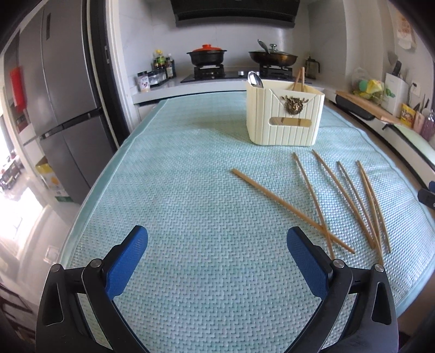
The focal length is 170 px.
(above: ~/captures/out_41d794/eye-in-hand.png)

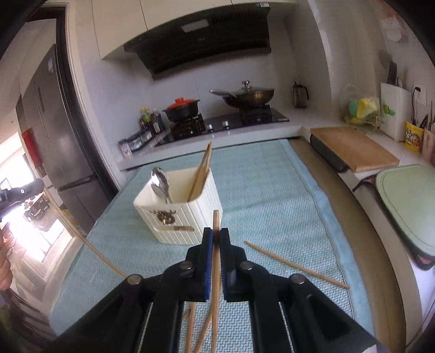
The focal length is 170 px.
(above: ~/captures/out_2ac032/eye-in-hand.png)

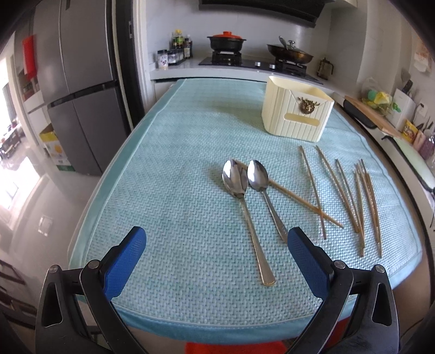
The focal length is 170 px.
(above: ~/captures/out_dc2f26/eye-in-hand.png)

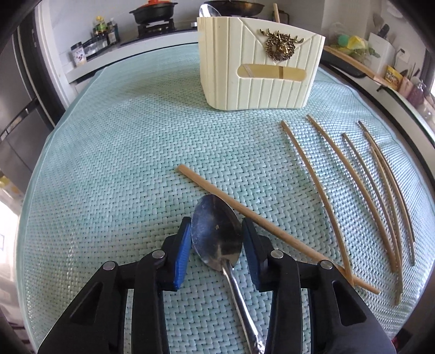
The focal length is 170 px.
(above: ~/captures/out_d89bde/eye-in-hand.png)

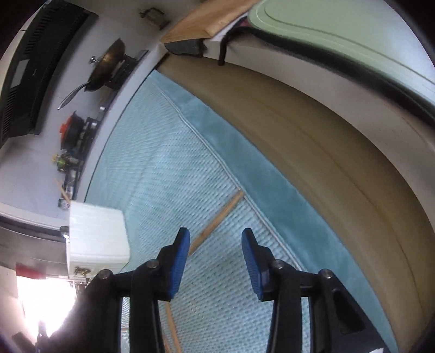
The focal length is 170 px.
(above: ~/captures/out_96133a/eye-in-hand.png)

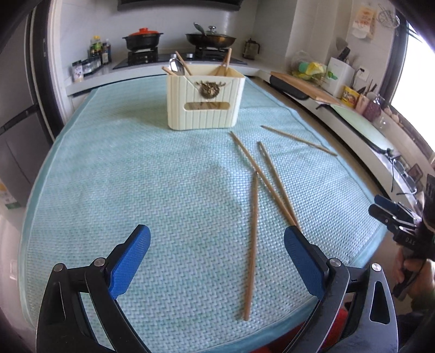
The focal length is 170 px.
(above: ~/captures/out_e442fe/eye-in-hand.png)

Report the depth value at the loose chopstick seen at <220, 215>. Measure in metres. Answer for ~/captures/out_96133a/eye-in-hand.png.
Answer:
0.164
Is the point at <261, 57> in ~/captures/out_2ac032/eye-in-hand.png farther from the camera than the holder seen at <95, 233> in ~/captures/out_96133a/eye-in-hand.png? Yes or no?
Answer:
yes
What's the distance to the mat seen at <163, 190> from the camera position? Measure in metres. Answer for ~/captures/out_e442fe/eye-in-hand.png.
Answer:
0.247
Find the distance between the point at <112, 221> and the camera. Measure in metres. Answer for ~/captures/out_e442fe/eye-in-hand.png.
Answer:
0.200
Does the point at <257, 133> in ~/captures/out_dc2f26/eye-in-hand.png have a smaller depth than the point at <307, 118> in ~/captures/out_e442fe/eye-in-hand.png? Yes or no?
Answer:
yes
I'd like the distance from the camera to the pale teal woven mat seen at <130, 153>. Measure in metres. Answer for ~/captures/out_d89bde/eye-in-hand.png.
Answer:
0.174
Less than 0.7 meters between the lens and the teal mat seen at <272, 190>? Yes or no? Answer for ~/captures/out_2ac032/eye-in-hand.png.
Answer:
yes
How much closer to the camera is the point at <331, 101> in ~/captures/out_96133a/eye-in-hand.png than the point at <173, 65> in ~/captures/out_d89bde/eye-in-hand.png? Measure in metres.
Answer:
0.245
